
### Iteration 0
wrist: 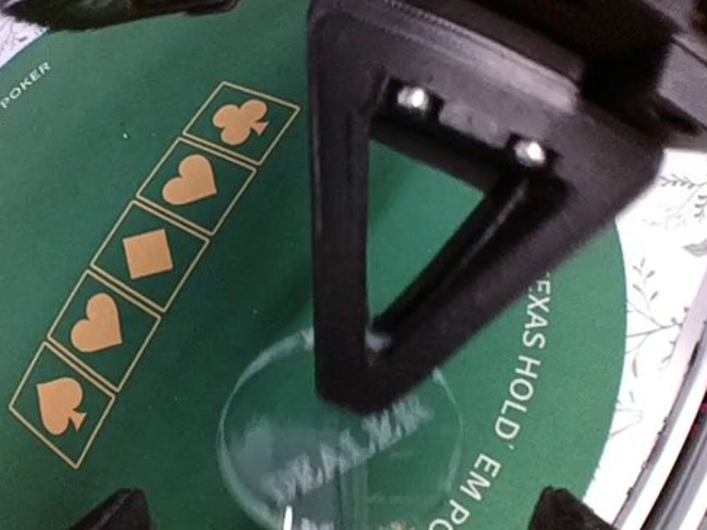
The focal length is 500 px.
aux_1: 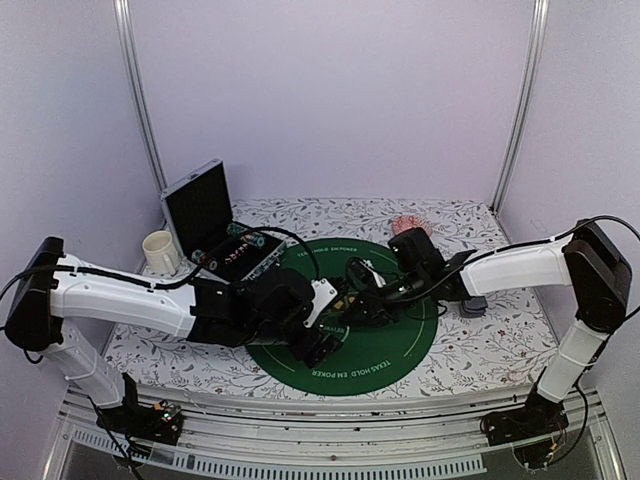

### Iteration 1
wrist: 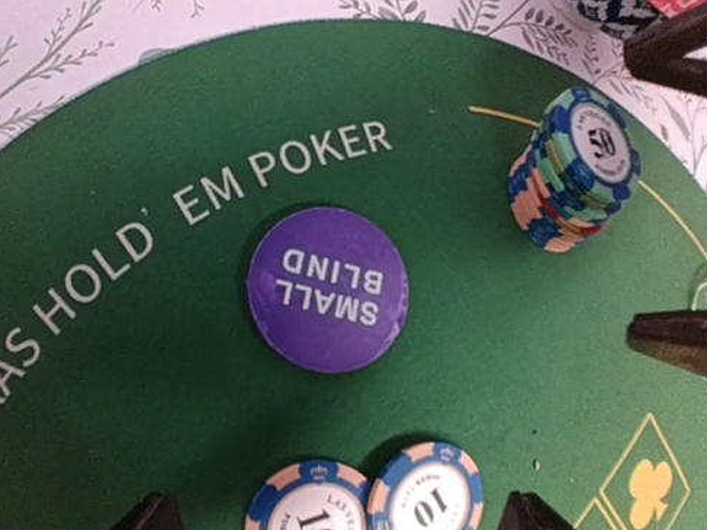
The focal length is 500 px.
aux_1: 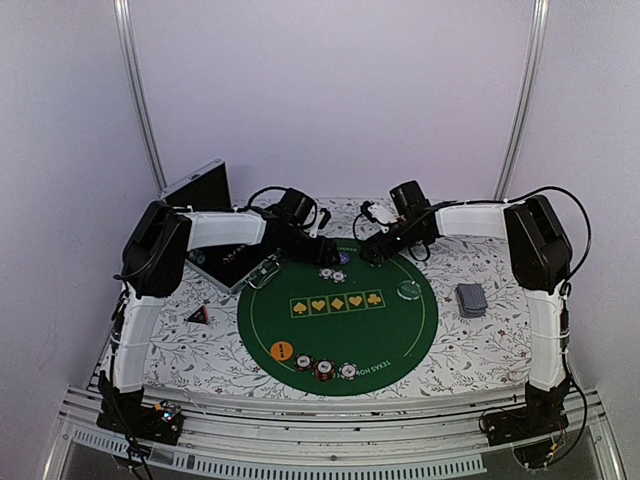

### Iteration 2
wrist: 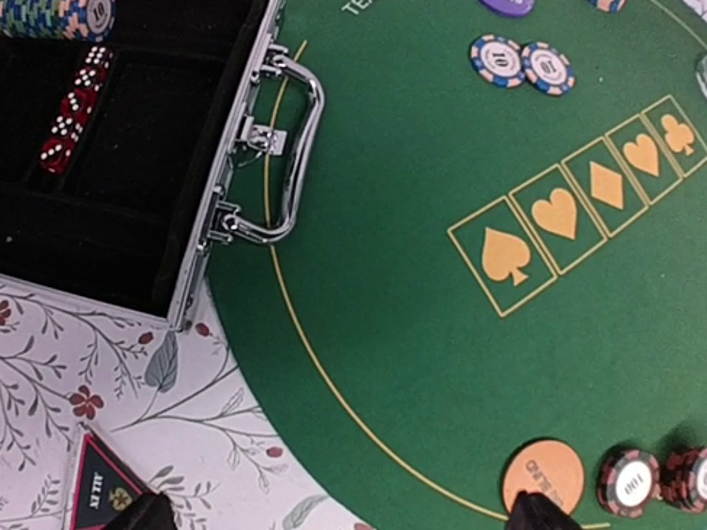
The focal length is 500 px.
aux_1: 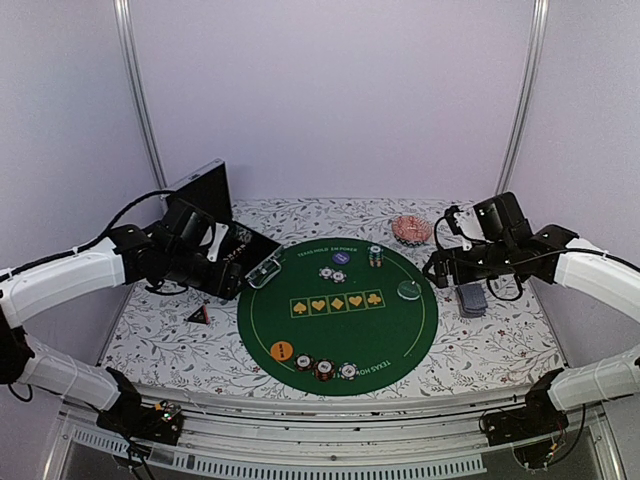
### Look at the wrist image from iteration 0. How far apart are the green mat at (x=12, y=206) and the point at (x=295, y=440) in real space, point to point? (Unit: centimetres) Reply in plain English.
Taking depth into account, the green mat at (x=12, y=206) and the point at (x=295, y=440) are 24.9 cm apart.

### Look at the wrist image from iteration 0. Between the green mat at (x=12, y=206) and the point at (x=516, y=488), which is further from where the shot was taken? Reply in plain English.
From the camera's viewpoint, the farther of the point at (x=516, y=488) and the green mat at (x=12, y=206) is the green mat at (x=12, y=206).

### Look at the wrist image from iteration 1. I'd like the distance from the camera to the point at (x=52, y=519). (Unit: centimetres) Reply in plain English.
Looking through the camera, the point at (x=52, y=519) is about 10.1 cm away.

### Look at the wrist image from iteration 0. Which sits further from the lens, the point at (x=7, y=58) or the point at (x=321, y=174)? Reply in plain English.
Between the point at (x=321, y=174) and the point at (x=7, y=58), the greater distance from the camera belongs to the point at (x=7, y=58).

